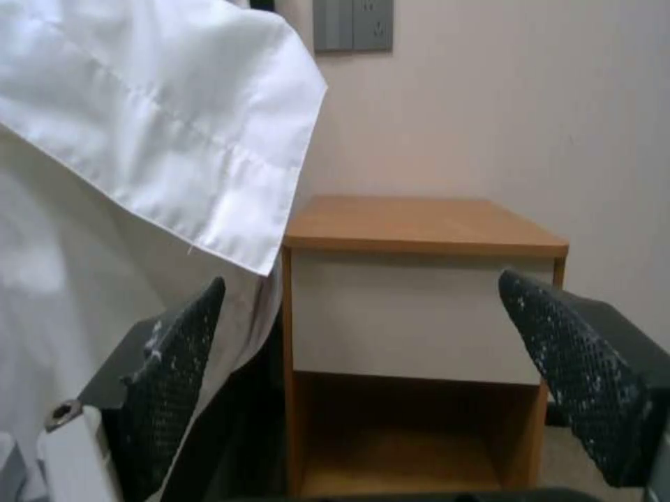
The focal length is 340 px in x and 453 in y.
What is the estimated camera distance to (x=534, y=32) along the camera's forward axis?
2.192 feet

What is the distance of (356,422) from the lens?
78.6cm

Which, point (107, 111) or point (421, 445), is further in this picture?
point (421, 445)

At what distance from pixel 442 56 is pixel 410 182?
20.5 cm

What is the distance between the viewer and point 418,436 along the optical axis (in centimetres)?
75.5

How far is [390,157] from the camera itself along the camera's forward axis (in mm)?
762

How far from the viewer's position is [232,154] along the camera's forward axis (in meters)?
0.191

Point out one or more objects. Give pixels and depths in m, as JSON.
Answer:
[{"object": "sheet", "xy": [174, 132], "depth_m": 0.186}]

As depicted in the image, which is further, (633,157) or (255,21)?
(633,157)

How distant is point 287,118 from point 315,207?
18.48 inches

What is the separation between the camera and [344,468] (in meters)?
0.685

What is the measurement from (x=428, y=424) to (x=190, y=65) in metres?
0.767

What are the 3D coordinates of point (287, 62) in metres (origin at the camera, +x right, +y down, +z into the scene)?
(-0.027, -0.086, 0.200)

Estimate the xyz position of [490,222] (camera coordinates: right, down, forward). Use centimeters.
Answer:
(24.8, -4.2, 53.8)

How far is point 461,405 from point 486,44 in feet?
2.031

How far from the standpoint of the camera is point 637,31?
649 millimetres

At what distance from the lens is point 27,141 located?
6.06 inches

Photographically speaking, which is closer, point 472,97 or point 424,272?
point 424,272
